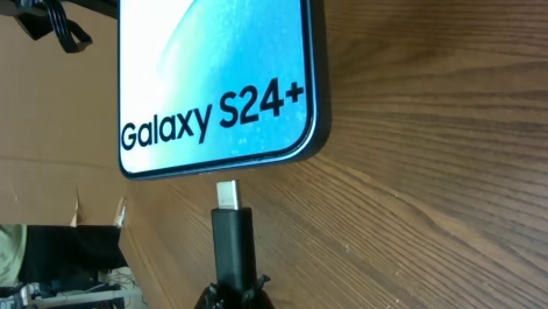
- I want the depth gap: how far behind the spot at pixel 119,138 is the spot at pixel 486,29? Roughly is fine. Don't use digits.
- seventeen centimetres
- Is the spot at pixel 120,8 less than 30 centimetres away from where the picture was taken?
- yep
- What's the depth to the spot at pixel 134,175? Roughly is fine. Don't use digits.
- eleven centimetres
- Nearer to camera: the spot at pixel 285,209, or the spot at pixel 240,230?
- the spot at pixel 240,230
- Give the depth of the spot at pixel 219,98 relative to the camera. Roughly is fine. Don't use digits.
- ten centimetres
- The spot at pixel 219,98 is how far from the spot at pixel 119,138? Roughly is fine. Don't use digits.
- five centimetres
